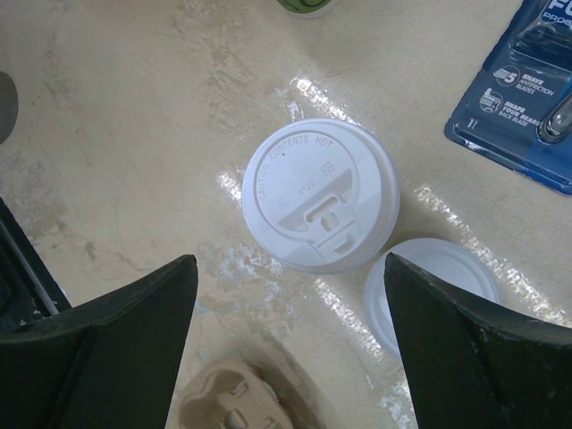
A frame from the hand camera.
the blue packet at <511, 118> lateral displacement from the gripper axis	Right: 16.3 cm.
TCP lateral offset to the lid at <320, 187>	Right: 1.6 cm.
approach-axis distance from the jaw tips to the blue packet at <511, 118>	14.2 cm.
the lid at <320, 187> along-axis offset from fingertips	5.2 cm.
